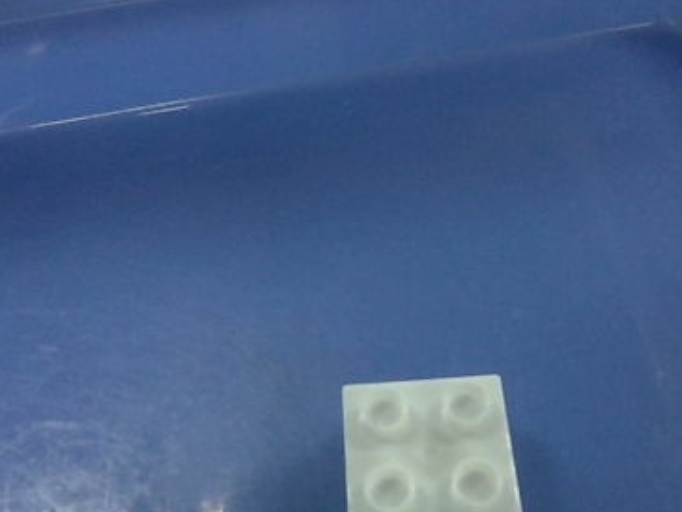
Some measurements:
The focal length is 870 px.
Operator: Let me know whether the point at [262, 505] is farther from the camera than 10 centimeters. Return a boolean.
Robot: true
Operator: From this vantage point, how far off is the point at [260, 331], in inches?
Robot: I'd say 7.9 inches.
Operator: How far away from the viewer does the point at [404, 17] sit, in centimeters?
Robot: Estimated at 24.1 centimeters.
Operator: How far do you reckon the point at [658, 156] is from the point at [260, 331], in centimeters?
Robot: Looks like 11.3 centimeters.
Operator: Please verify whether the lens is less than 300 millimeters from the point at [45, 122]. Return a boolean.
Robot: true
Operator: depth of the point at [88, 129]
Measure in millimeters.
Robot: It's about 240 millimeters away.
